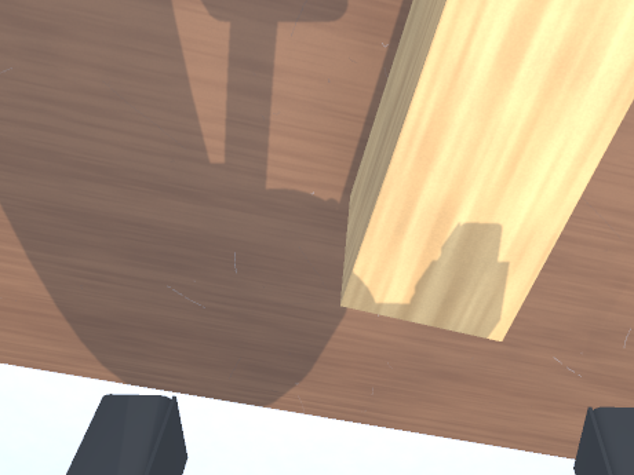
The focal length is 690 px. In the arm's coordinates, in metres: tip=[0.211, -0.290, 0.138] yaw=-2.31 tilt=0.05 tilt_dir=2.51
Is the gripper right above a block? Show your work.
Block: pixel (516, 76)
Where the gripper would land: (387, 63)
Gap right in the image: about 0.034 m
Gap up in the image: about 0.025 m
Image right, in the arm's axes = (cos(yaw), sin(yaw)) = (cos(-2.31), sin(-2.31)) = (-0.674, -0.739)
Image up, in the arm's axes = (-sin(yaw), cos(yaw)) = (0.739, -0.674)
Move = gap right * image right + gap up * image up = 0.034 * (-0.674, -0.739) + 0.025 * (0.739, -0.674) = (-0.004, -0.042) m
Target = tip + move = (0.211, -0.290) + (-0.004, -0.042) = (0.207, -0.332) m
Distance to move = sqrt((-0.004)^2 + (-0.042)^2) = 0.042 m
Lined up (within 0.02 m)? 0.042 >= 0.02, so no
